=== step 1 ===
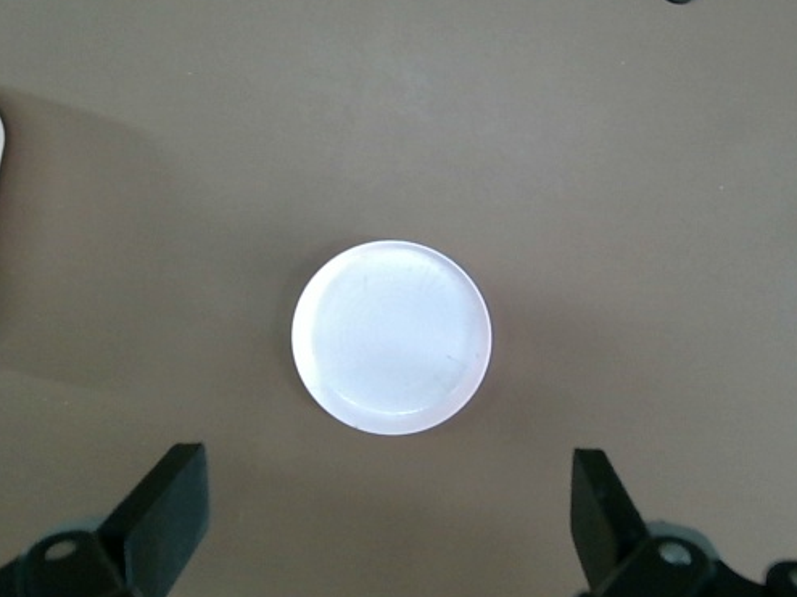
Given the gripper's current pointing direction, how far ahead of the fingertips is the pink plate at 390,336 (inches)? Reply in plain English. Something like 17 inches.
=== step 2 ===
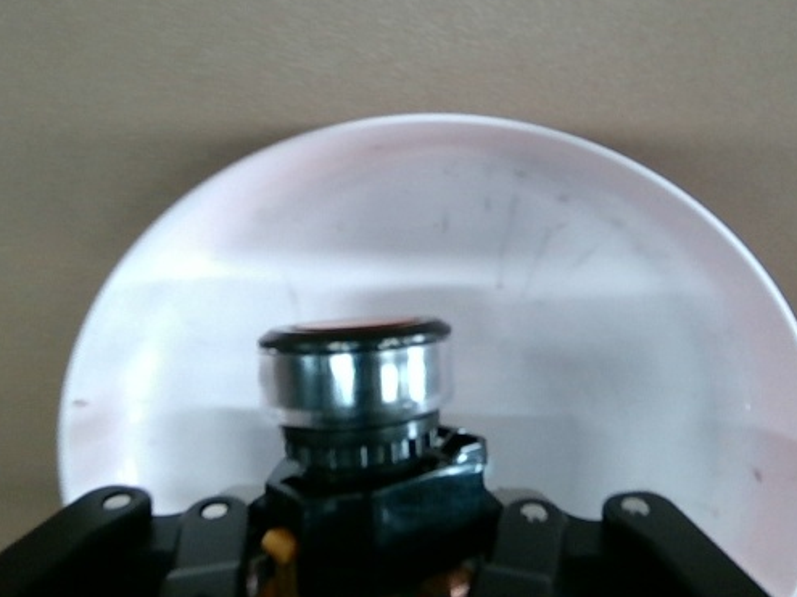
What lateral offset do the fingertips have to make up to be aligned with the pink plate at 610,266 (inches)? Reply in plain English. Best guess: 2 inches right.
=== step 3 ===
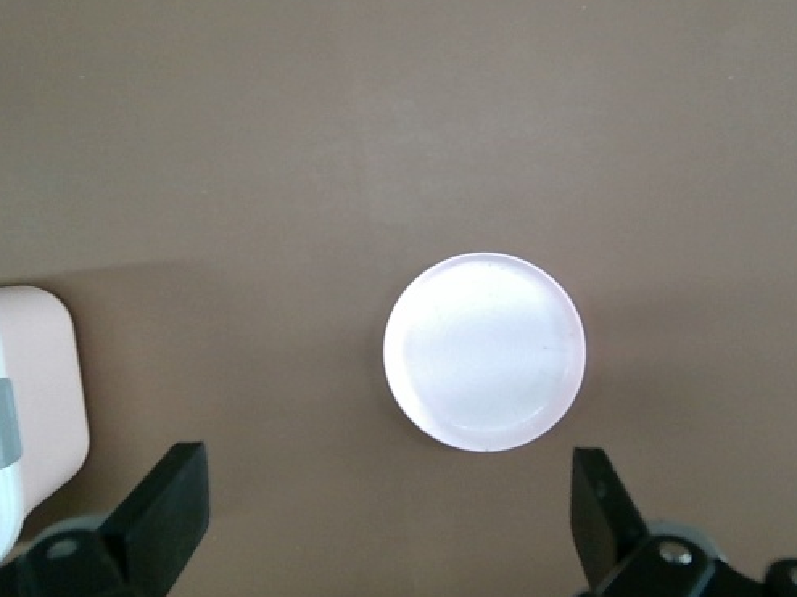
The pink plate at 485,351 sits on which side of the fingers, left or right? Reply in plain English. It's right for the pink plate at 485,351.
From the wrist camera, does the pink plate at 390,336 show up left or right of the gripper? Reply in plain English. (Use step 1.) Looks like left.
